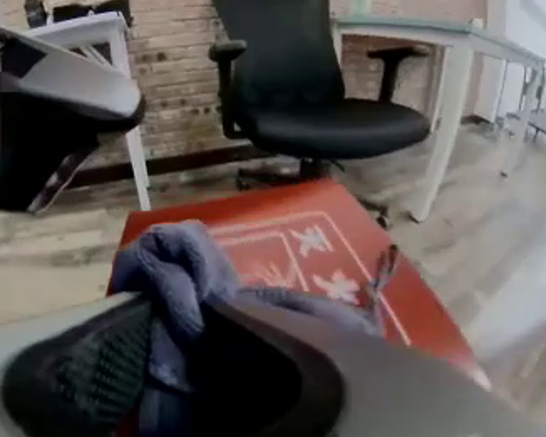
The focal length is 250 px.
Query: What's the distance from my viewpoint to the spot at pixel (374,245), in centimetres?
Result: 18.0 cm
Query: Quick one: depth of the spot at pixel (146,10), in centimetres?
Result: 75.8 cm
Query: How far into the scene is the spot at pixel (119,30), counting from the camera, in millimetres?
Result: 463 mm
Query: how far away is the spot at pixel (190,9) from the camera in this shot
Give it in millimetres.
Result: 842 mm
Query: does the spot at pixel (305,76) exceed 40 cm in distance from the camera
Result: yes
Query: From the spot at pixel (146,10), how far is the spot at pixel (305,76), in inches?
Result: 29.5 in
